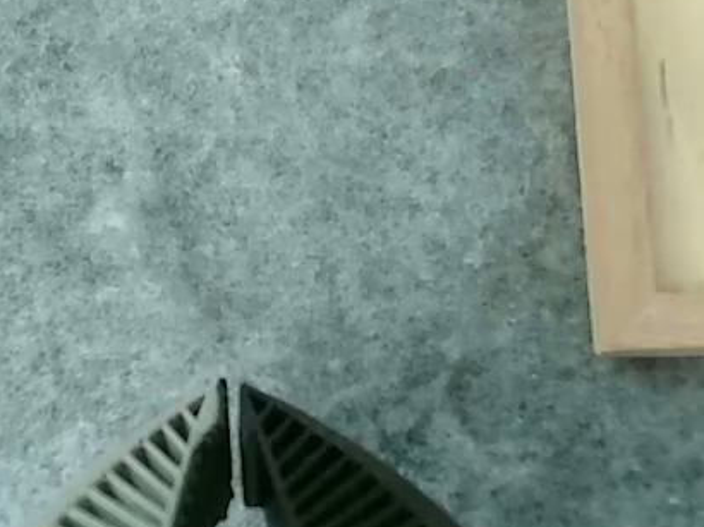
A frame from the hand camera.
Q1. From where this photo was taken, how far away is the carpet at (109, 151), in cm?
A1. Approximately 16.6 centimeters.

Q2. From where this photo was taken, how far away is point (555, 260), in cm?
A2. Approximately 15.1 centimeters.

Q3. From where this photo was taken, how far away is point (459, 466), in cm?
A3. Approximately 14.2 centimeters.

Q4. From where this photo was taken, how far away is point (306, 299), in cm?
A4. Approximately 15.3 centimeters.

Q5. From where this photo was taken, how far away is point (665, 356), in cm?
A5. Approximately 14.5 centimeters.

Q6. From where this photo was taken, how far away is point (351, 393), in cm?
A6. Approximately 14.8 centimeters.

